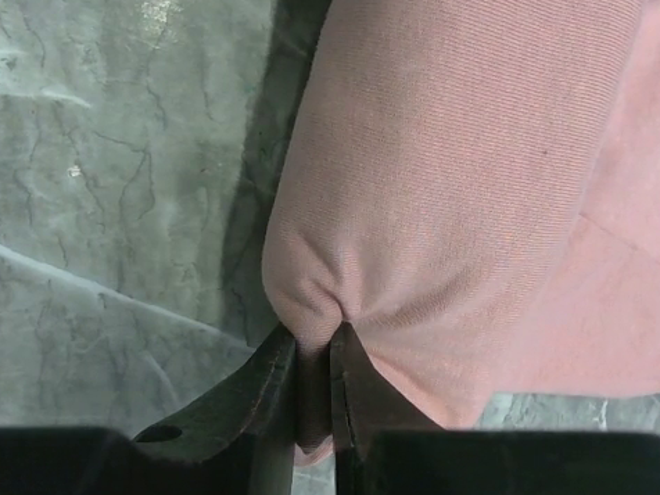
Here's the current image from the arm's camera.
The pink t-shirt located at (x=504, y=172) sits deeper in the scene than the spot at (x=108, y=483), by 0.090 m.
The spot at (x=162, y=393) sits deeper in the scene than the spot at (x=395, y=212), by 0.026 m.
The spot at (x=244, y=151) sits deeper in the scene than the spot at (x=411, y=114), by 0.025 m.
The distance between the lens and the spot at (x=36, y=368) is 0.132 m.
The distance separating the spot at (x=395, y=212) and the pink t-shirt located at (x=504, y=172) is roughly 0.028 m.
